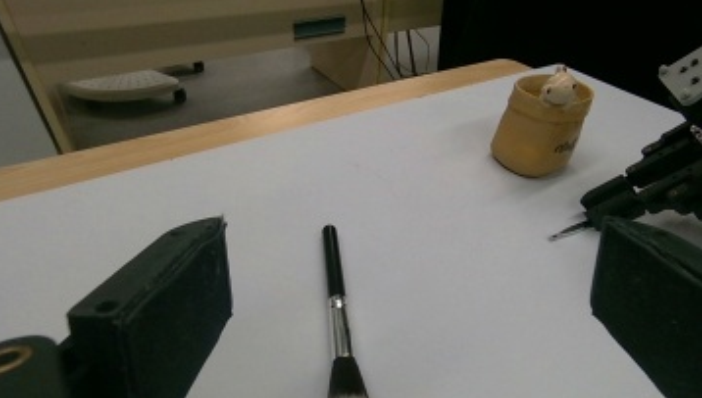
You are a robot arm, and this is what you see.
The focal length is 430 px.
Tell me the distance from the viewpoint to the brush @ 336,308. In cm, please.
That's 26.9 cm.

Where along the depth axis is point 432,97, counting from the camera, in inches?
The depth is 21.8 in.

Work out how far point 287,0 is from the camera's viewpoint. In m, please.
About 1.467 m.

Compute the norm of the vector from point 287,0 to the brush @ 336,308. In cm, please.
142.3 cm or so.

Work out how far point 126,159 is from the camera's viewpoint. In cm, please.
Roughly 45.2 cm.

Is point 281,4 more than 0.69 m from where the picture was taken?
yes

